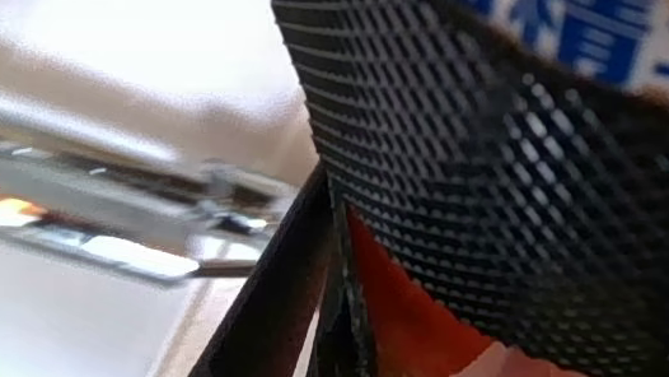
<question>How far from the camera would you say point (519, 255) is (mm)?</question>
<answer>66 millimeters</answer>
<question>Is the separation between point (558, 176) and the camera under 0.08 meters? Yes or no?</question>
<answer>yes</answer>
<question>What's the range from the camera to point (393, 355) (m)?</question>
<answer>0.097 meters</answer>
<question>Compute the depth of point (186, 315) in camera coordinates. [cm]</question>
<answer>56.8 centimeters</answer>
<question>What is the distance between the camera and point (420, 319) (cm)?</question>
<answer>8.5 centimeters</answer>
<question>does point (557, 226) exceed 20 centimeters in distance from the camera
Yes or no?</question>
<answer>no</answer>
